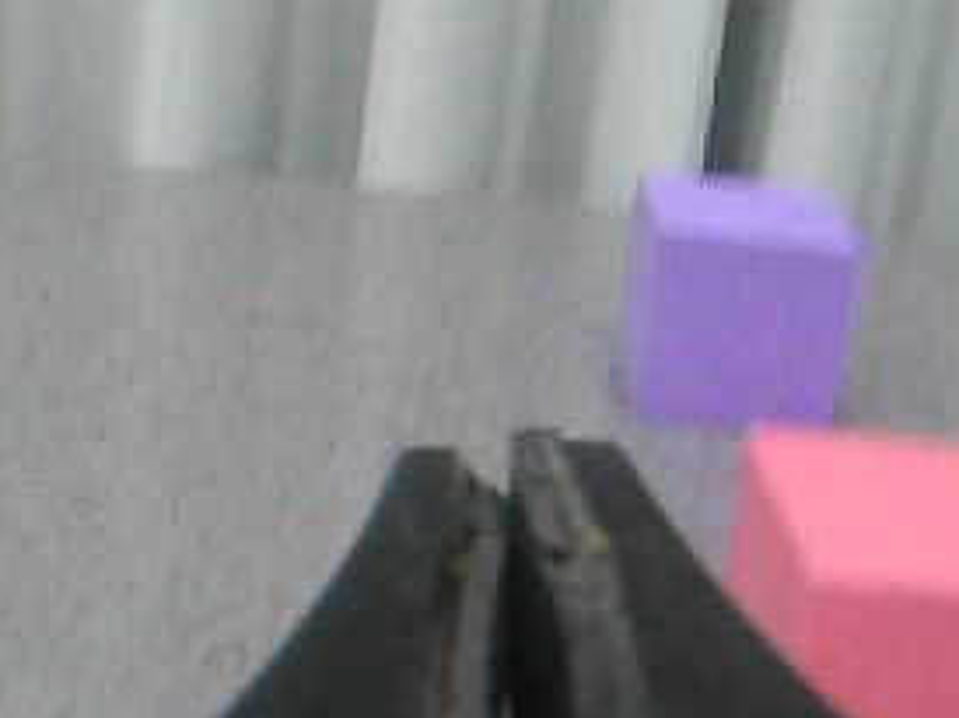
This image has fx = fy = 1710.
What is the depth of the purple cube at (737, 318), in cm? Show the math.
Physical size ≈ 7.8 cm
Edge pixels: (726, 424), (753, 184)
Apparent size = √((753 − 726)² + (424 − 184)²) = 242 px
Depth = focal length × physical size ÷ apparent size = 1710 × 7.8 ÷ 242 = 55.1 cm
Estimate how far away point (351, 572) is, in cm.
10.1
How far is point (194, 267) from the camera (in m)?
0.60
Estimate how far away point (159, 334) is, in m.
0.54
